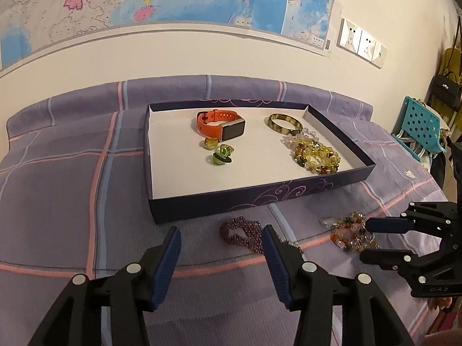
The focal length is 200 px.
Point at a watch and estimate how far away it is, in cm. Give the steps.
Position in the image: (232, 128)
Edges: (196, 123), (244, 127)
Apparent size = √((244 − 196)² + (127 − 123)²) = 48 px
Real size ≈ 6.4 cm
Distance = focal length × real size / apparent size = 200 × 6.4 / 48 = 26.7 cm
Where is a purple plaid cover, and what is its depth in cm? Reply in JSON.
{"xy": [63, 208], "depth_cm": 14.6}
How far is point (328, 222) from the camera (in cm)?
17.8
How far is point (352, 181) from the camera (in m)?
0.22
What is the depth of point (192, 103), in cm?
27.9
